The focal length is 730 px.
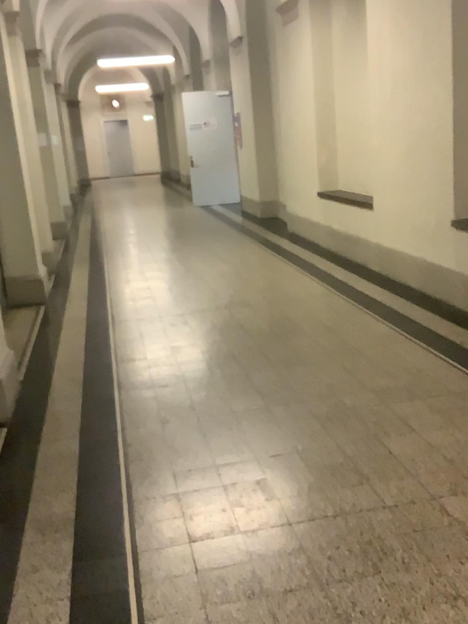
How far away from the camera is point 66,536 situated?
2.91 metres

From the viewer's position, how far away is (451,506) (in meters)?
2.87

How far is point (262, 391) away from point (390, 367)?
85cm

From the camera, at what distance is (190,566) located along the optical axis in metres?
2.61

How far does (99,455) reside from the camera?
358 cm

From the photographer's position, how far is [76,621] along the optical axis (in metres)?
2.37

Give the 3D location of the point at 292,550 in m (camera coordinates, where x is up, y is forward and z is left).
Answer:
(-0.87, 2.67, -0.21)

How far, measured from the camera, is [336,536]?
2729 mm

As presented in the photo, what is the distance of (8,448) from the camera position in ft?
12.4

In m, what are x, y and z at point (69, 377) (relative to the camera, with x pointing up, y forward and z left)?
(-0.43, 4.73, 1.07)

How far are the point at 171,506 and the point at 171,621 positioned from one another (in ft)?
2.37

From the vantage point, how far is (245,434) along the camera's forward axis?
367cm

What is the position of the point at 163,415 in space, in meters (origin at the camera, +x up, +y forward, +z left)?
(-0.57, 4.01, 0.38)

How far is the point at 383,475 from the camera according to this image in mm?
3148
